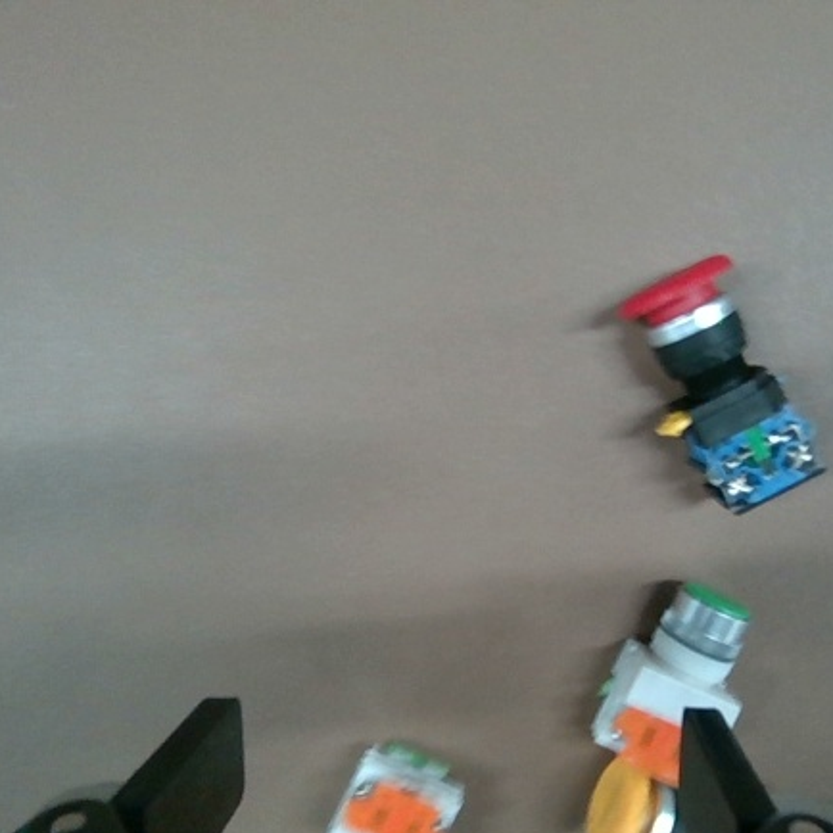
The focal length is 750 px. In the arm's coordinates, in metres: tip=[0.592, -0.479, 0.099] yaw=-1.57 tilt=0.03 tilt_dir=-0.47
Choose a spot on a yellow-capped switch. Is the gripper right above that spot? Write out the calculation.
Yellow-capped switch: pixel (622, 820)
Going straight down, the gripper lands at: (477, 624)
Error right in the picture ~ 0.048 m
Error up in the picture ~ -0.061 m
Picture right, in the arm's axes = (cos(yaw), sin(yaw)) = (cos(-1.57), sin(-1.57)) = (0.001, -1.000)
Picture up, in the arm's axes = (-sin(yaw), cos(yaw)) = (1.000, 0.001)
Move = error right * picture right + error up * picture up = 0.048 * (0.001, -1.000) + (-0.061) * (1.000, 0.001) = (-0.061, -0.048) m
Target = tip + move = (0.592, -0.479) + (-0.061, -0.048) = (0.531, -0.527) m
Distance to move = sqrt((-0.061)**2 + (-0.048)**2) = 0.078 m
Lined up (within 0.02 m)? 0.078 >= 0.02, so no
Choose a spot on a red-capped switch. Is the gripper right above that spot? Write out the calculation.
Red-capped switch: pixel (718, 382)
Going straight down, the gripper lands at: (477, 624)
Error right in the picture ~ 0.079 m
Error up in the picture ~ 0.084 m
Picture right, in the arm's axes = (cos(yaw), sin(yaw)) = (cos(-1.57), sin(-1.57)) = (0.001, -1.000)
Picture up, in the arm's axes = (-sin(yaw), cos(yaw)) = (1.000, 0.001)
Move = error right * picture right + error up * picture up = 0.079 * (0.001, -1.000) + 0.084 * (1.000, 0.001) = (0.084, -0.079) m
Target = tip + move = (0.592, -0.479) + (0.084, -0.079) = (0.676, -0.558) m
Distance to move = sqrt(0.084**2 + (-0.079)**2) = 0.115 m
Lined up (within 0.02 m)? 0.115 >= 0.02, so no
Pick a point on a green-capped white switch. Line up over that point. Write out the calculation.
Green-capped white switch: pixel (676, 682)
Going straight down, the gripper lands at: (477, 624)
Error right in the picture ~ 0.066 m
Error up in the picture ~ -0.014 m
Picture right, in the arm's axes = (cos(yaw), sin(yaw)) = (cos(-1.57), sin(-1.57)) = (0.001, -1.000)
Picture up, in the arm's axes = (-sin(yaw), cos(yaw)) = (1.000, 0.001)
Move = error right * picture right + error up * picture up = 0.066 * (0.001, -1.000) + (-0.014) * (1.000, 0.001) = (-0.014, -0.066) m
Target = tip + move = (0.592, -0.479) + (-0.014, -0.066) = (0.578, -0.545) m
Distance to move = sqrt((-0.014)**2 + (-0.066)**2) = 0.067 m
Lined up before moving (within 0.02 m)? 0.067 >= 0.02, so no
